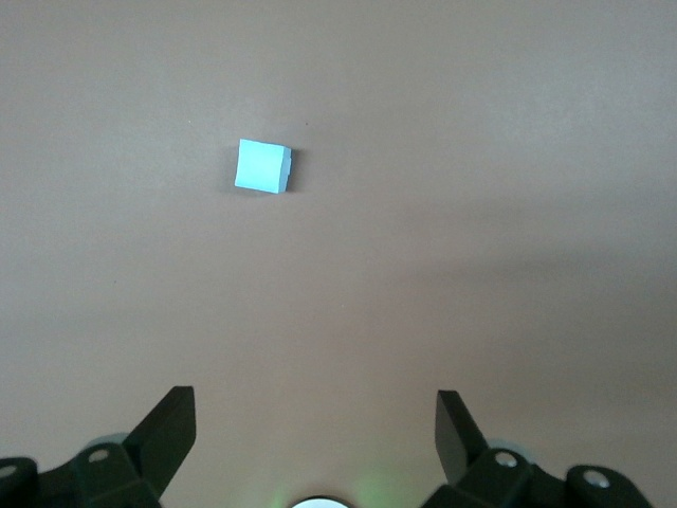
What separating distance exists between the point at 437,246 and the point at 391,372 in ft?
0.69

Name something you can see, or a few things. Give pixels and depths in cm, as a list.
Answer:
- blue block (262, 167): 53.0 cm

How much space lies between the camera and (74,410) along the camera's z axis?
0.67 meters

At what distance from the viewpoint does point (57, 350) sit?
0.65 m

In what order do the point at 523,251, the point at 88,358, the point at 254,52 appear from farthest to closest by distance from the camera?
the point at 88,358, the point at 523,251, the point at 254,52

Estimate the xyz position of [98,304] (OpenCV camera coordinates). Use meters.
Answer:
(-0.379, 0.071, 0.635)

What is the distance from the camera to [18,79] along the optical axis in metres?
0.57

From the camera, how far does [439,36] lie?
1.793 ft

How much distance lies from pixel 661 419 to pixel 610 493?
74.1 centimetres

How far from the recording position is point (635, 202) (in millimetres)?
583

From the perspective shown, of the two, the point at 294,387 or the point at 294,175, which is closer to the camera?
the point at 294,175

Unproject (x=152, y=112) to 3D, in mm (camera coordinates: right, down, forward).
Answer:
(-267, -206, 576)

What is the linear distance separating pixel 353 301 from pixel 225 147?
291 mm

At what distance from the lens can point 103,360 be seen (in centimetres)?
65.3

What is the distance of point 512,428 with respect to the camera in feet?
2.15

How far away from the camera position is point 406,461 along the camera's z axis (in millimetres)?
675

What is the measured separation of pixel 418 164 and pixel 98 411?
646 mm

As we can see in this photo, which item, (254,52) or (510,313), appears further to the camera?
(510,313)
